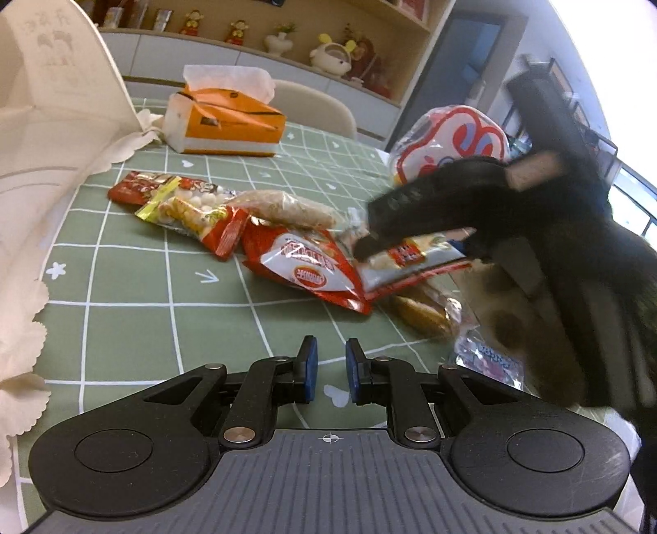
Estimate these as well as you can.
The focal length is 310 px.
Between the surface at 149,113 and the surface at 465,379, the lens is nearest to the surface at 465,379.
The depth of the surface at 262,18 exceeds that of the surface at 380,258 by 81.5 cm.
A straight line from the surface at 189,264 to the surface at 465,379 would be 17.2 cm long.
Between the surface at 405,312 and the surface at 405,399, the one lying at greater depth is the surface at 405,312.
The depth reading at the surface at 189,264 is 18.7 cm.
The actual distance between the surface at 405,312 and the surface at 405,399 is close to 15.4 cm.
